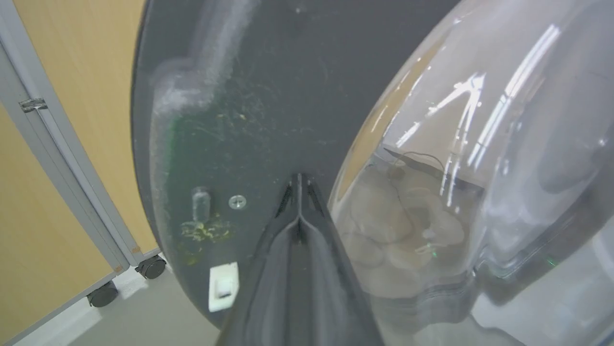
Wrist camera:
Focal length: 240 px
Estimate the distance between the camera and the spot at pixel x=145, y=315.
580 millimeters.
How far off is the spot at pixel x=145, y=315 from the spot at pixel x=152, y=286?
87 millimeters.
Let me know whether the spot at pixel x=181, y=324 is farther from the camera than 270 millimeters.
Yep.
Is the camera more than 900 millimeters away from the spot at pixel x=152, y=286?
Nope.
